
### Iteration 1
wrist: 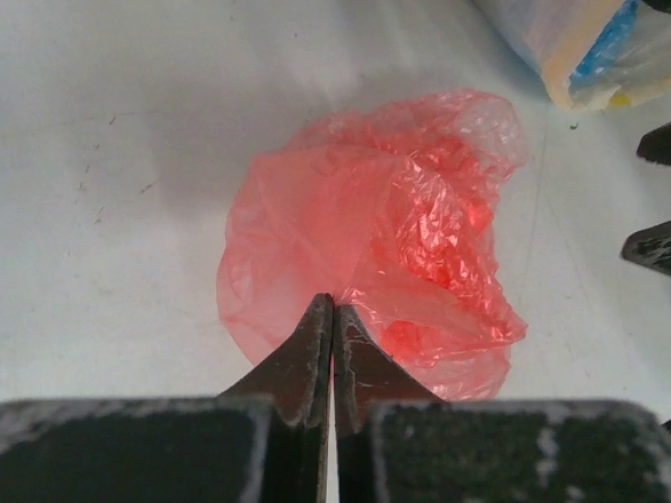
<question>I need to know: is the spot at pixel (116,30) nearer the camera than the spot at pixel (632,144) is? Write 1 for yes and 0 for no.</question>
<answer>1</answer>
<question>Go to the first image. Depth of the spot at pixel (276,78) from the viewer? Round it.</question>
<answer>13 in.</answer>
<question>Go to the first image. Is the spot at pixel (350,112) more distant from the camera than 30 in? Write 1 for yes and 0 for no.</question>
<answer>0</answer>

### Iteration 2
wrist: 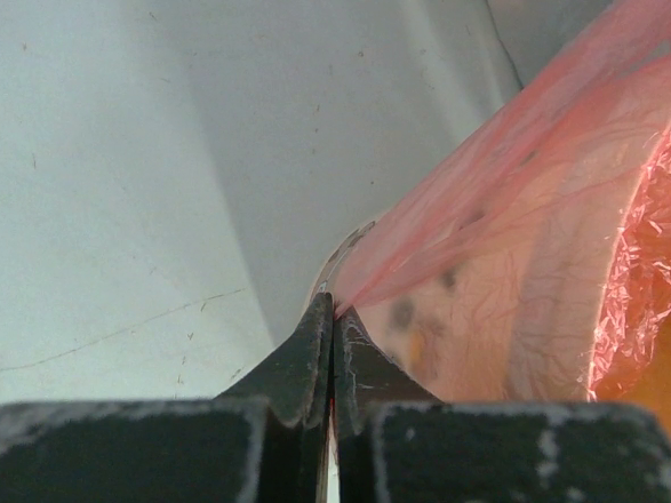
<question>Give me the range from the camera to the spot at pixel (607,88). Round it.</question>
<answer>6 in.</answer>
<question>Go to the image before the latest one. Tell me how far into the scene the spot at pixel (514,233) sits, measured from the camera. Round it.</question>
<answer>15 in.</answer>
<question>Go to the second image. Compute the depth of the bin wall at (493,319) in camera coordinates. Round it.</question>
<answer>5 in.</answer>
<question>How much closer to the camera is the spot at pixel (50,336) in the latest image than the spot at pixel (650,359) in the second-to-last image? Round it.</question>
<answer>4 in.</answer>
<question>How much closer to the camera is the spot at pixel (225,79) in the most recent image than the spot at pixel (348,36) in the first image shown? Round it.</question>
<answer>2 in.</answer>
